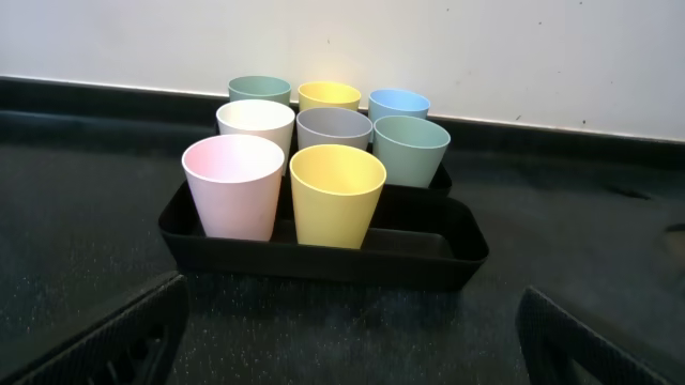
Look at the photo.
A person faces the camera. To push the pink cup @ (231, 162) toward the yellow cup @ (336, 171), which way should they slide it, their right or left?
left
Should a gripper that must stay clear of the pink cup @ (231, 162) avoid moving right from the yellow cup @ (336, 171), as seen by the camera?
no
